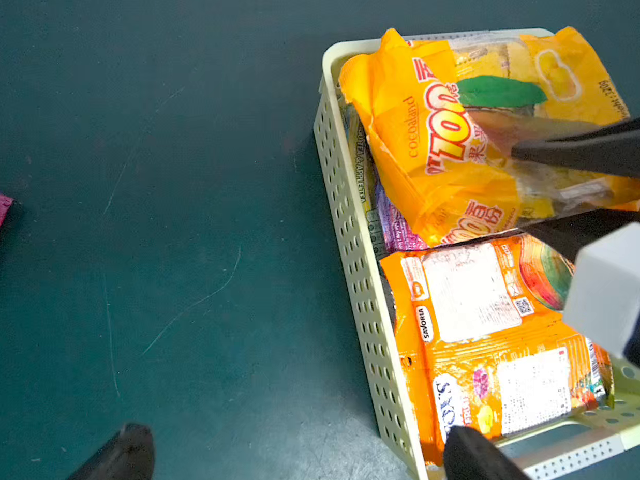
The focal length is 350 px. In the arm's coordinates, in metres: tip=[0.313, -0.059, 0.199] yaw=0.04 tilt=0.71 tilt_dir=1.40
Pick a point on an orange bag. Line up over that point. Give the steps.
Orange bag: at (492, 335)
Spot straight below the gripper: (257, 372)
Offset right in the picture: about 0.156 m
Offset up in the picture: about 0.027 m
Picture right, in the arm's axes = (cos(yaw), sin(yaw)) = (cos(0.04), sin(0.04)) = (0.999, 0.040)
Picture up, in the arm's axes = (-sin(yaw), cos(yaw)) = (-0.040, 0.999)
Move = offset right * picture right + offset up * picture up = 0.156 * (0.999, 0.040) + 0.027 * (-0.040, 0.999) = (0.155, 0.033) m
Goal = tip + move = (0.313, -0.059) + (0.155, 0.033) = (0.468, -0.026) m
Distance to move = sqrt(0.155^2 + 0.033^2) = 0.158 m
Lined up before moving (within 0.02 m)? 0.158 >= 0.02, so no
